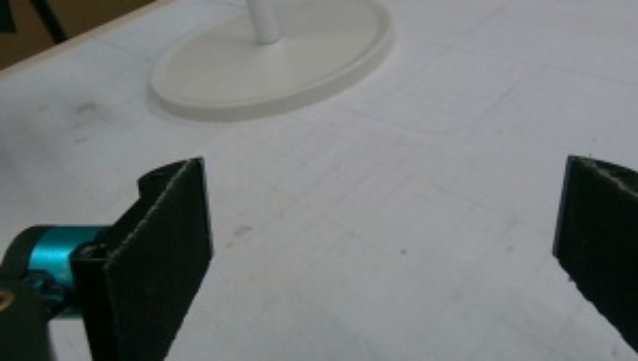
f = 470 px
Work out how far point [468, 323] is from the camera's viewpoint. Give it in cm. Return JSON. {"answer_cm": 17.3}
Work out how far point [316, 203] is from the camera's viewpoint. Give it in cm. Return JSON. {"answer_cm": 24.1}
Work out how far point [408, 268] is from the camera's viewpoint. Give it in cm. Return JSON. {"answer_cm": 19.8}
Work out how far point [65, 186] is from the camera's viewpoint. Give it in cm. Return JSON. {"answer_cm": 30.7}
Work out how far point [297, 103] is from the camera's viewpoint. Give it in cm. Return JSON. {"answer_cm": 31.6}
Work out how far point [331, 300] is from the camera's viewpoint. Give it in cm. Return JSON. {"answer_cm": 19.5}
